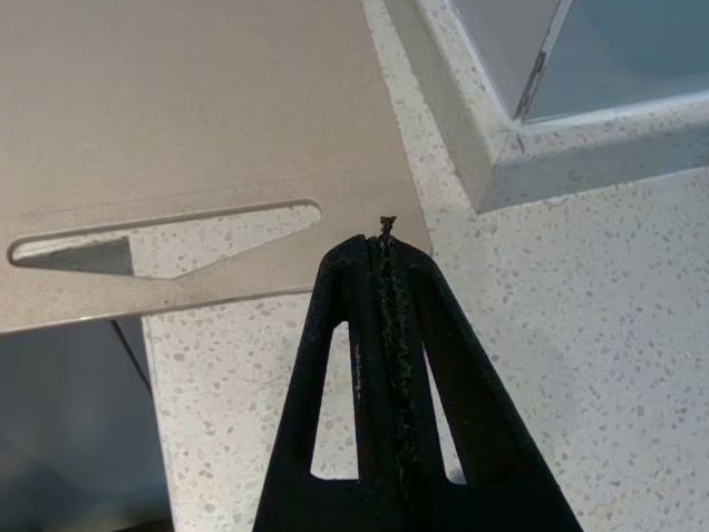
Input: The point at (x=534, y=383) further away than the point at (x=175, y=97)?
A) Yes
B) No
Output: B
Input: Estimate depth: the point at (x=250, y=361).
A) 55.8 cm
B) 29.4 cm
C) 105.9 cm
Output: B
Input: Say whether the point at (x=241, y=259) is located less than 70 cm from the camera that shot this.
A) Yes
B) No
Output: A
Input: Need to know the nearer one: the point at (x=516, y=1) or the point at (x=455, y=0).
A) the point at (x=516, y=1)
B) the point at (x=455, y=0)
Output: A
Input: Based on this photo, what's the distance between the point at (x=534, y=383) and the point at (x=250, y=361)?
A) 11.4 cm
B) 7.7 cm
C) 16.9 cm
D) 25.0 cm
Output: A
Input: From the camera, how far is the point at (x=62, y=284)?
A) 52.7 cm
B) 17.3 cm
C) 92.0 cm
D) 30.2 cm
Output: D
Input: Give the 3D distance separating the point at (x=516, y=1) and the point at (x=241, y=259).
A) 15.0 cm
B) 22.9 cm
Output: A
